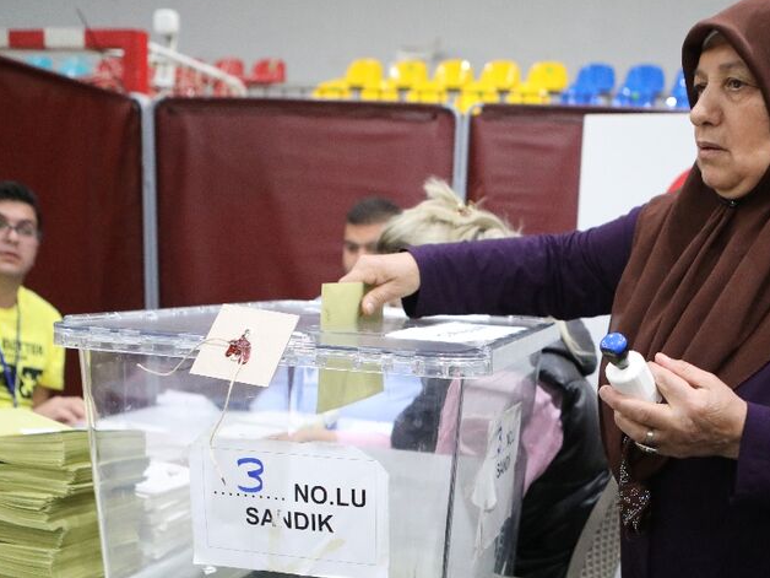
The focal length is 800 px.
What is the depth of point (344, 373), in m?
0.760
